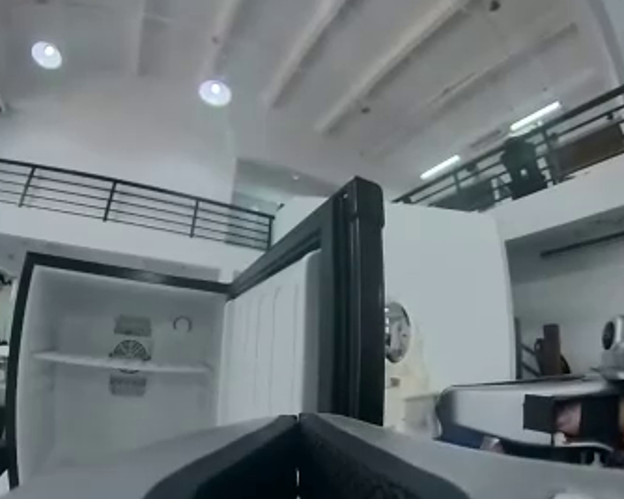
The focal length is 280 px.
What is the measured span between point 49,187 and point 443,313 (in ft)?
18.680

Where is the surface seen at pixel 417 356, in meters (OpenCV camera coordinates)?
(0.872, 0.862, 2.148)

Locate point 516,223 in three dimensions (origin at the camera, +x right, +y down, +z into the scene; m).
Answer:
(2.318, -0.327, 2.844)

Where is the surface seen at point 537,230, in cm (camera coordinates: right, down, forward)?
(245.2, -23.9, 265.3)

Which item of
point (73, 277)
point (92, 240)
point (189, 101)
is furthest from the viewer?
point (189, 101)

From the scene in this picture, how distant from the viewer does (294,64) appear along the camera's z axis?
4710 millimetres

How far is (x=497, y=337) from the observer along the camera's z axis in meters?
1.730

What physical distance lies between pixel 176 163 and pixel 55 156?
7.086 ft

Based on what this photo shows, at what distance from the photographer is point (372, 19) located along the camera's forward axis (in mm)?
4033

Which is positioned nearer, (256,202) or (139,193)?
(139,193)

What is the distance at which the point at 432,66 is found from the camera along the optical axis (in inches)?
180.91

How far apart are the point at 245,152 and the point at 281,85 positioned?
4.918 ft

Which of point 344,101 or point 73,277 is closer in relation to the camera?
point 73,277

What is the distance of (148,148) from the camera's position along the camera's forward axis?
4.534 m

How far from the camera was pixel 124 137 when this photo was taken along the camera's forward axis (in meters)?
4.332

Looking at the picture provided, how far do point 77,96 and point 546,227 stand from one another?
7.398 meters

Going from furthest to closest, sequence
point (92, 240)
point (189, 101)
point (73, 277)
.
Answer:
point (189, 101) > point (92, 240) > point (73, 277)

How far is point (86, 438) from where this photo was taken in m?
0.473

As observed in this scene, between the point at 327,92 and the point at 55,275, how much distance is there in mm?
6038

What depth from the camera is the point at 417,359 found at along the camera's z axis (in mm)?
2140

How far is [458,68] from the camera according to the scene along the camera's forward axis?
451.6 centimetres

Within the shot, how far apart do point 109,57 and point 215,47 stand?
81.39 inches

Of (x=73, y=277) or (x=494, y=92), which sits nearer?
(x=73, y=277)
